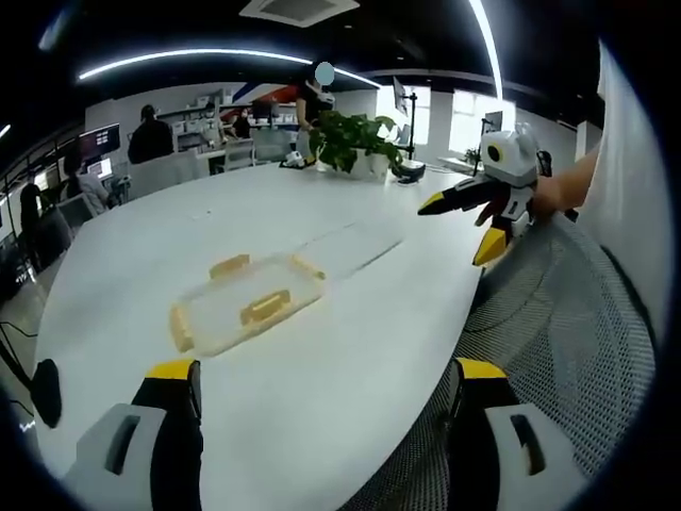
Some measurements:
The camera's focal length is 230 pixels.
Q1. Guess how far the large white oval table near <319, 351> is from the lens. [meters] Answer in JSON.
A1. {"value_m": 0.20}

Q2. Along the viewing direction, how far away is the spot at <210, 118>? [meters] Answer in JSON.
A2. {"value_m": 3.82}

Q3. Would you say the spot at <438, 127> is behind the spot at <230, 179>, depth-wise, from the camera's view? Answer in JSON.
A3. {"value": true}

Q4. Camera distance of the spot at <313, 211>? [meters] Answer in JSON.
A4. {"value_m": 0.52}

